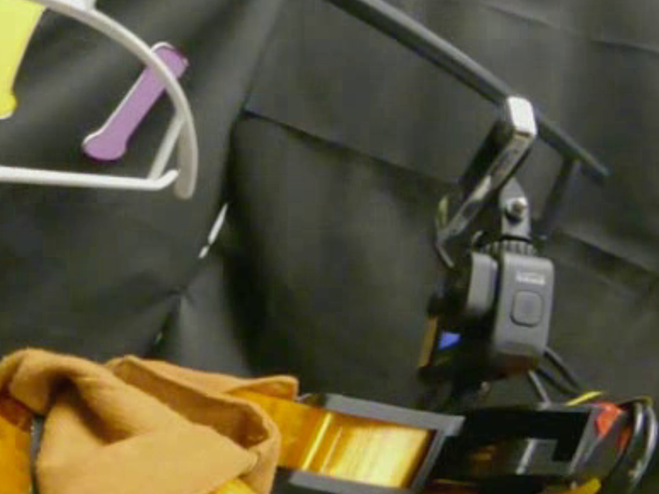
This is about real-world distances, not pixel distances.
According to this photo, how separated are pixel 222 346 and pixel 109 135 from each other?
1.775ft

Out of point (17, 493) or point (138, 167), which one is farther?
point (138, 167)

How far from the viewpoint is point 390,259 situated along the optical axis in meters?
0.899

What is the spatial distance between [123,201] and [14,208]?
21.6 centimetres

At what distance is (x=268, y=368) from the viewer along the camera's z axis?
1.040 metres

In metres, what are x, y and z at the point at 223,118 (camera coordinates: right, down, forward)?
(-0.203, -0.284, 1.037)

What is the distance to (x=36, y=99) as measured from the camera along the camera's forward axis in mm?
700

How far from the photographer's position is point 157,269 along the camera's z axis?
109.4 cm

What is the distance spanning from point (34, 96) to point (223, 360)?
69.3 cm

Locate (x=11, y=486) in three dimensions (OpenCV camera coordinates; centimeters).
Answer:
(-5.1, 5.4, 8.1)

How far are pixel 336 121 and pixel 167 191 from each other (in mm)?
352

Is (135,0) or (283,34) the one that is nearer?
(135,0)

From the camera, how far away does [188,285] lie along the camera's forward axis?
46.44 inches

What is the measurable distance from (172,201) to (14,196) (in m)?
0.336

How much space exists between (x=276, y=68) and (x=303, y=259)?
1.381ft

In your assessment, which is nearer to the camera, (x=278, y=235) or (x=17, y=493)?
(x=17, y=493)

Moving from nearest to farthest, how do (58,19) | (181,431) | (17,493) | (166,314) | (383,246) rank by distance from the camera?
1. (17,493)
2. (181,431)
3. (58,19)
4. (383,246)
5. (166,314)

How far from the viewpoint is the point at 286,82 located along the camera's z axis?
1.024 m

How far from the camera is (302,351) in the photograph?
98.3 cm

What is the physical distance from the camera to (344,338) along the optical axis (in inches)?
36.87

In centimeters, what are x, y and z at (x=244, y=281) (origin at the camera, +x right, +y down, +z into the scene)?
(-16.7, 7.7, 108.9)

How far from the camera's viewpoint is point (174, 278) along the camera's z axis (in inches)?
45.08

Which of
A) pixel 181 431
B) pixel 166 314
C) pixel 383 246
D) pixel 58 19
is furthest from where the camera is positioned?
pixel 166 314
